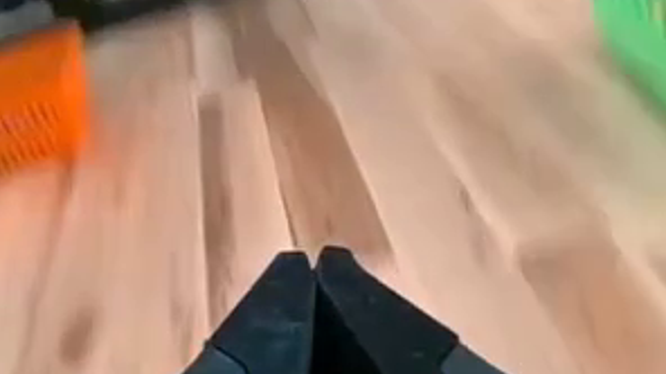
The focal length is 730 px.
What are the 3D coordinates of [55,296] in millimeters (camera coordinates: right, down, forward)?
(-145, 57, 369)

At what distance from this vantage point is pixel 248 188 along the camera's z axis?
1.342 feet

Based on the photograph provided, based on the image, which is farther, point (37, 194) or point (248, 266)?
point (37, 194)

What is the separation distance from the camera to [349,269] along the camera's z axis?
0.329 ft

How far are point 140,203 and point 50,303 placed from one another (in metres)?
0.083

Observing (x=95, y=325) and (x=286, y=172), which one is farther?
(x=286, y=172)

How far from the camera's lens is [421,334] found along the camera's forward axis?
0.259ft

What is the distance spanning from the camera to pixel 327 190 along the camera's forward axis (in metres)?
0.389

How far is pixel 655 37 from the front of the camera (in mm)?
336

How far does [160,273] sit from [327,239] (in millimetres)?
86

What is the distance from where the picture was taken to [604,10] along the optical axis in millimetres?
406

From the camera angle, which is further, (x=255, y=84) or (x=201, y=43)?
(x=201, y=43)

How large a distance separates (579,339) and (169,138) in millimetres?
298

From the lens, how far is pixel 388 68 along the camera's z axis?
1.604ft

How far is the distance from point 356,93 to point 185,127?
0.390 feet

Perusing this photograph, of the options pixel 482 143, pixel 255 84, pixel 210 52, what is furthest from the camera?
pixel 210 52

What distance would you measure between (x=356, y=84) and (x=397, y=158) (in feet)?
0.323

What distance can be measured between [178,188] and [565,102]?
0.220 m

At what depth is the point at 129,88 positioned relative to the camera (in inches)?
22.43

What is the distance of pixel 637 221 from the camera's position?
0.319 meters

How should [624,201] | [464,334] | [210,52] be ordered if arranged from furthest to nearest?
1. [210,52]
2. [624,201]
3. [464,334]

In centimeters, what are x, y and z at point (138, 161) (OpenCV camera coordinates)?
(-12.8, -1.7, 46.9)

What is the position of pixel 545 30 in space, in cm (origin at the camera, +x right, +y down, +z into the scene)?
(13.3, -10.0, 47.9)
